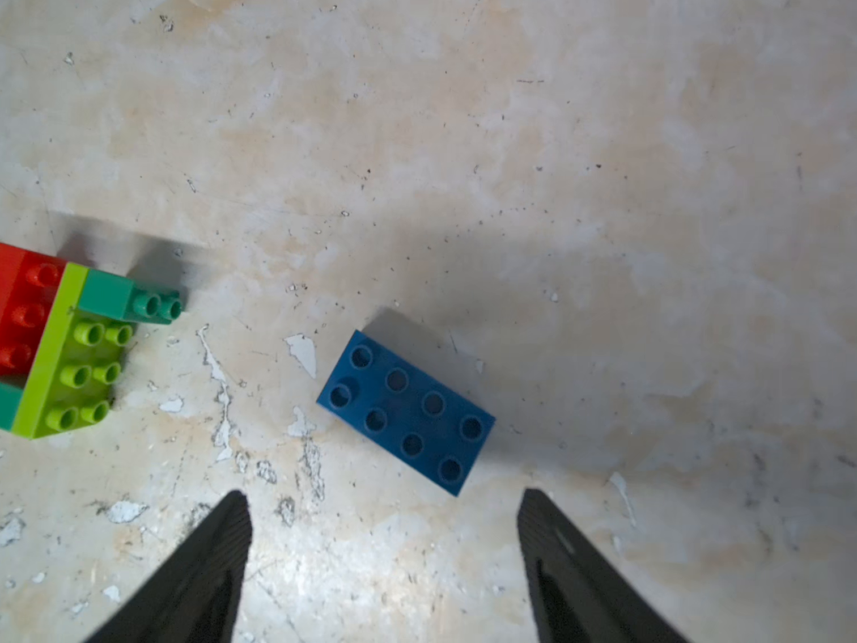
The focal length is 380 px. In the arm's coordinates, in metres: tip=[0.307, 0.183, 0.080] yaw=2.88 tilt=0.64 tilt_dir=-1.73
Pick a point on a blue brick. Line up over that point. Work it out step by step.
Blue brick: pixel (380, 393)
Where the gripper would land: (387, 450)
Error right in the picture ≈ -0.001 m
Error up in the picture ≈ 0.024 m
Picture right, in the arm's axes = (cos(yaw), sin(yaw)) = (cos(2.88), sin(2.88)) = (-0.966, 0.259)
Picture up, in the arm's axes = (-sin(yaw), cos(yaw)) = (-0.259, -0.966)
Move = error right × picture right + error up × picture up = -0.001 × (-0.966, 0.259) + 0.024 × (-0.259, -0.966) = (-0.005, -0.023) m
Target = tip + move = (0.307, 0.183) + (-0.005, -0.023) = (0.302, 0.160) m
Distance to move = √((-0.005)² + (-0.023)²) = 0.024 m
Lined up before moving (within 0.02 m)? 0.024 ≥ 0.02, so no
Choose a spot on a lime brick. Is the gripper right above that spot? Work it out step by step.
Lime brick: pixel (81, 346)
Where the gripper would land: (387, 450)
Error right in the picture ≈ -0.123 m
Error up in the picture ≈ 0.039 m
Picture right, in the arm's axes = (cos(yaw), sin(yaw)) = (cos(2.88), sin(2.88)) = (-0.966, 0.259)
Picture up, in the arm's axes = (-sin(yaw), cos(yaw)) = (-0.259, -0.966)
Move = error right × picture right + error up × picture up = -0.123 × (-0.966, 0.259) + 0.039 × (-0.259, -0.966) = (0.109, -0.070) m
Target = tip + move = (0.307, 0.183) + (0.109, -0.070) = (0.416, 0.113) m
Distance to move = √(0.109² + (-0.070)²) = 0.130 m
Lined up (within 0.02 m)? 0.130 ≥ 0.02, so no
